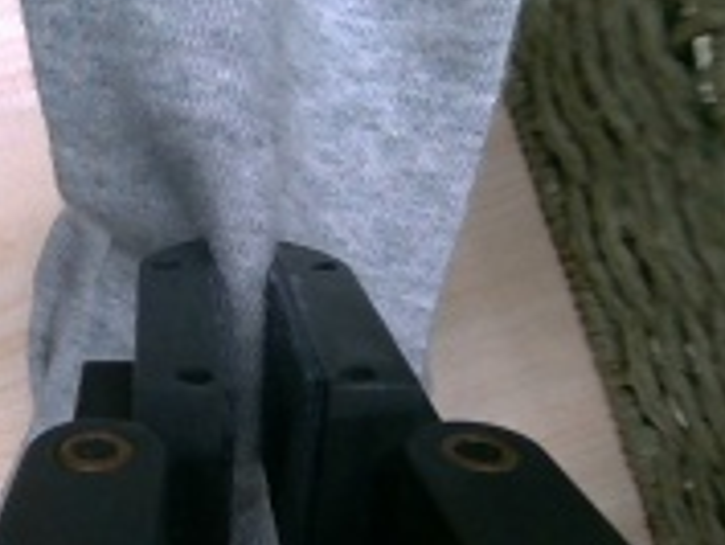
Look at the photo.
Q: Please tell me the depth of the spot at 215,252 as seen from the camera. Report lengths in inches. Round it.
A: The camera is 4 inches from the spot at 215,252.
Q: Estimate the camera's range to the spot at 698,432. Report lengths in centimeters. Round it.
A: I'd estimate 17 centimeters.
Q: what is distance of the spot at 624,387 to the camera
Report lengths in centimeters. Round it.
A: Its depth is about 20 centimeters.
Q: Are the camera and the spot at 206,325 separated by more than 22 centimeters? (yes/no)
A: No.
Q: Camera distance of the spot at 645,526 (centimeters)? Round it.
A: The depth is 21 centimeters.
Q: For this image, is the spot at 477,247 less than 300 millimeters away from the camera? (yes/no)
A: Yes.
